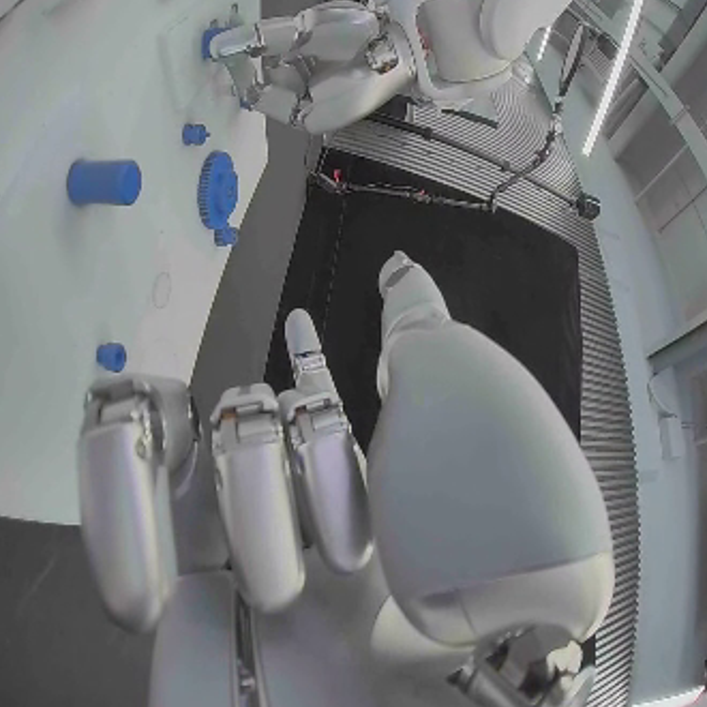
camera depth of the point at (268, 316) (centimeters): 59.2
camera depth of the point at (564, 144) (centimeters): 178.0
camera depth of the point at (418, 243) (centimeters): 104.7
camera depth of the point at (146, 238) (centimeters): 17.4
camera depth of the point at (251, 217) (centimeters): 38.7
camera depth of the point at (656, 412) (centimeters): 115.2
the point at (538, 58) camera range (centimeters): 250.8
